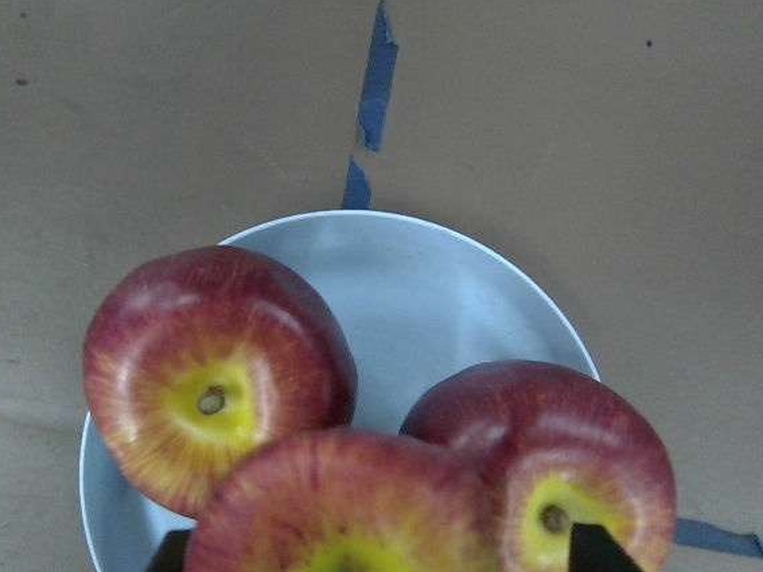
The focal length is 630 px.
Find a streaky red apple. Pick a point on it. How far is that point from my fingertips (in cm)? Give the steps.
Where the fingertips would meet: at (381, 544), depth ≈ 16.0 cm
Streaky red apple: at (217, 354), depth ≈ 15.7 cm
Ahead = object depth - fingertip depth = 15.7 - 16.0 = -0.3 cm
Right of the fingertips ≈ -4.2 cm
Down from the fingertips ≈ -4.9 cm
Distance = √(ahead² + right² + down²) = √((-0.3)² + (-4.2)² + (-4.9)²) = 6.5 cm
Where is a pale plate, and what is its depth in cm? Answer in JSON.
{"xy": [427, 303], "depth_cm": 22.4}
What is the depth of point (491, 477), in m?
0.162
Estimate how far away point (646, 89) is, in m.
0.222
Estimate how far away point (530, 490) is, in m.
0.160
